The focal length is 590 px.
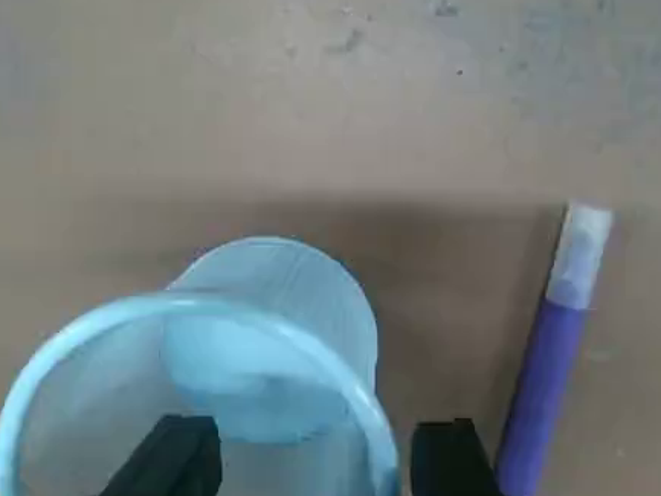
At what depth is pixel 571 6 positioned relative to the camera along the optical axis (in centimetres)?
19.7

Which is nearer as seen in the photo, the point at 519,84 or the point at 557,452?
the point at 519,84

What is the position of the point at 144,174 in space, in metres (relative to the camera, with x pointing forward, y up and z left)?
(0.217, 0.026, 0.067)

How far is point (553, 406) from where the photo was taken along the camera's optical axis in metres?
0.216

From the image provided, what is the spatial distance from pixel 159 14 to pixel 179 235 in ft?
0.254

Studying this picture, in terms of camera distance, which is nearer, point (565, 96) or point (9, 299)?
point (565, 96)

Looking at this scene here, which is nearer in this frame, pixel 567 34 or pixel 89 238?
pixel 567 34

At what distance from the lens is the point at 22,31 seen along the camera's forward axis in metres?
0.211

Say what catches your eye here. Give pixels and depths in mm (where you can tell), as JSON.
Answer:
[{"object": "translucent light-blue cylindrical plastic cup", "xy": [208, 400]}, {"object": "thin purple marker", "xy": [547, 356], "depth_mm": 211}]

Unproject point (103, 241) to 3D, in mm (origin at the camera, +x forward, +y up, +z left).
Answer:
(222, 2, 84)

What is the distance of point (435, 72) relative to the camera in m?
0.204

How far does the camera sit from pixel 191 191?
21.7cm

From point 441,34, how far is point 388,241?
75 millimetres

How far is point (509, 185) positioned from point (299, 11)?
95mm

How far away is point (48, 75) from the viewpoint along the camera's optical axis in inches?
8.38

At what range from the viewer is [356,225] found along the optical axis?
0.705ft

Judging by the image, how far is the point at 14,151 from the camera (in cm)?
21.9

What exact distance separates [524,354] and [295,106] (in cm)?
12.4
